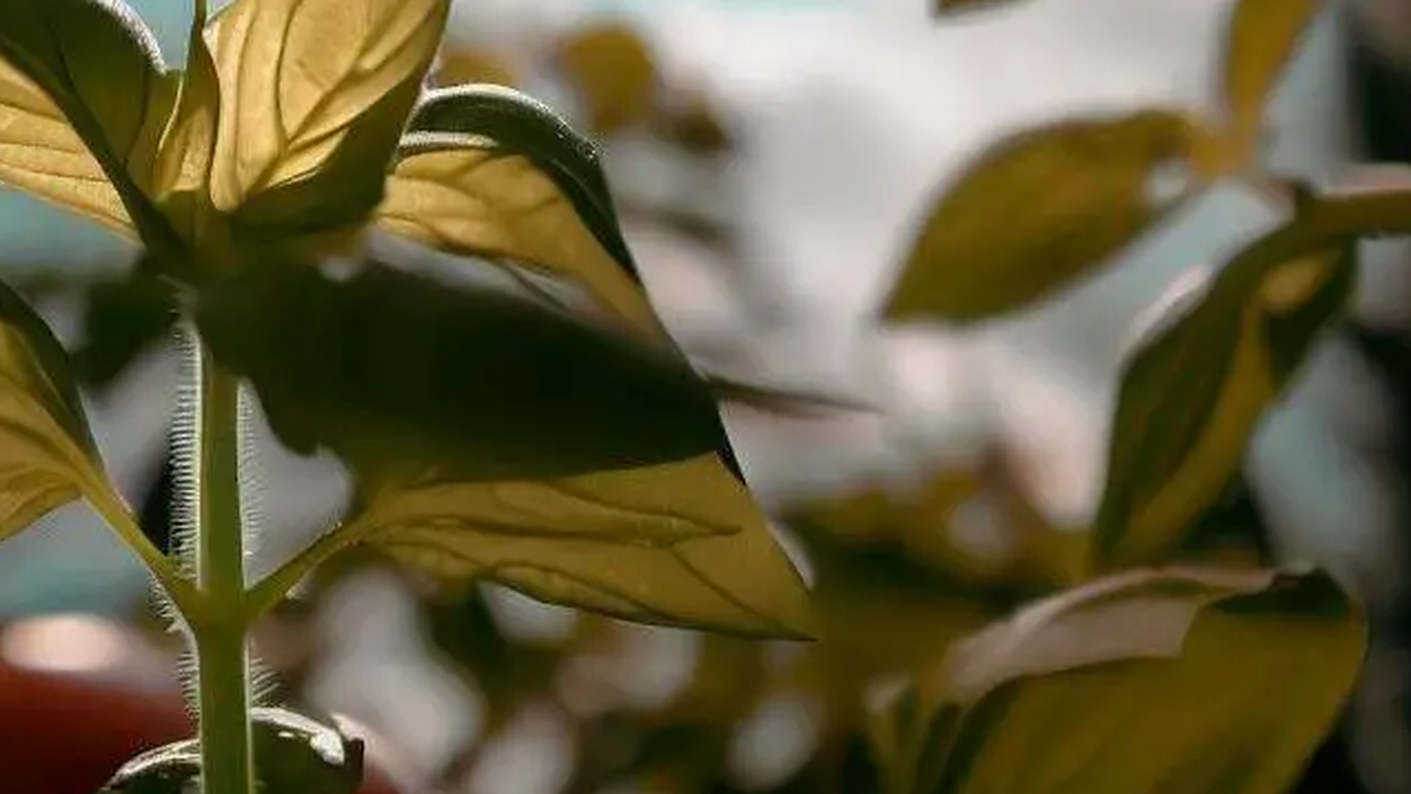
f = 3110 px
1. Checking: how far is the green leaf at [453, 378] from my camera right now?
7.2 inches
